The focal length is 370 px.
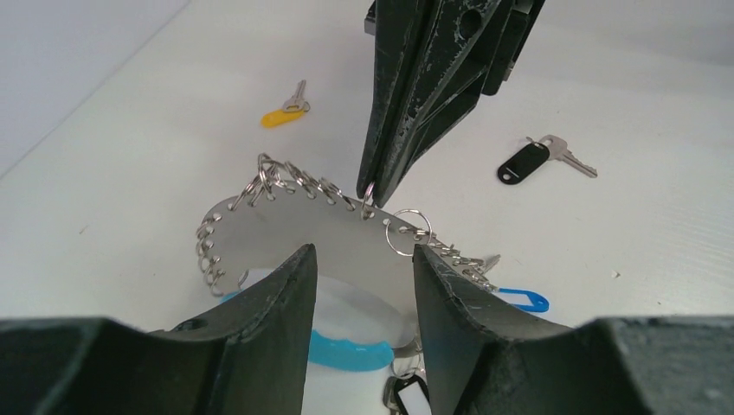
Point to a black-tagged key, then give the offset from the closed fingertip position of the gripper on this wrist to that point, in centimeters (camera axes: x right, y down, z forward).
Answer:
[537, 158], offset (14.0, -6.0, 15.7)

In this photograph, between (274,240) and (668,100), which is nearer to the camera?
(274,240)

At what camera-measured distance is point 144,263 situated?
0.331 m

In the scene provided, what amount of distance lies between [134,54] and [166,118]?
0.553ft

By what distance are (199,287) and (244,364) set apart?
27.6cm

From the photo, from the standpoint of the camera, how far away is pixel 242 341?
0.202ft

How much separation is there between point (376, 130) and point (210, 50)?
434 mm

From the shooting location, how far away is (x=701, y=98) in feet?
1.012

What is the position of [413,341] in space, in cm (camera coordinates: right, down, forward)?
(2.9, 8.9, 25.4)

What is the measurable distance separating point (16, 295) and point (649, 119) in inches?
22.77

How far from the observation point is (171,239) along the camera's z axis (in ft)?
1.113

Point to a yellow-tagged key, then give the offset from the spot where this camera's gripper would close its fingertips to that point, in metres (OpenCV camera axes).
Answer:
(284, 110), offset (-0.089, -0.124, 0.246)

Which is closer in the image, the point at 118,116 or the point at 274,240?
the point at 274,240

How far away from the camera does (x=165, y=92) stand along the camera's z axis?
458mm

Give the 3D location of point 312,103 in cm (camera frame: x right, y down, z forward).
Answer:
(-6.2, -11.4, 39.7)

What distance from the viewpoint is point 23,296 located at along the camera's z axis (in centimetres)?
33.7

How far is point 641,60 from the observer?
0.342 m

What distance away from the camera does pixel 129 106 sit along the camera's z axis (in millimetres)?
457

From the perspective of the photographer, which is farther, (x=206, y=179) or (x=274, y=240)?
(x=206, y=179)
